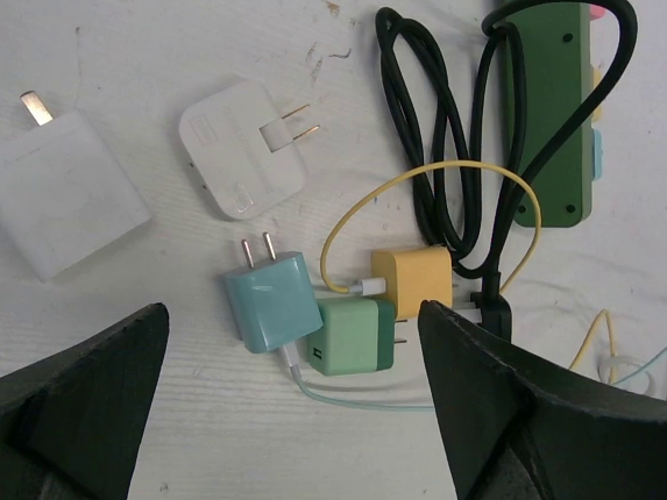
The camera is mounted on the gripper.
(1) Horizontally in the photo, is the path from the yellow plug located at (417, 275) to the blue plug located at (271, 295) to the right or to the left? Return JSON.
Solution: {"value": "left"}
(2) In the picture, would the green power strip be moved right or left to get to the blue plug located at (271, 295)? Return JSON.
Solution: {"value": "left"}
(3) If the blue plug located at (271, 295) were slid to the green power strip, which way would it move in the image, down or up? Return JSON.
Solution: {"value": "up"}
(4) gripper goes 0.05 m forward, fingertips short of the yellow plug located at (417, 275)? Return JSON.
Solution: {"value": true}
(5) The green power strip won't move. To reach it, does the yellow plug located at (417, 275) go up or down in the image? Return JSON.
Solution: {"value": "up"}
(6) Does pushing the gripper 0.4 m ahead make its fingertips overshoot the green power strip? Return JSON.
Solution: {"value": true}
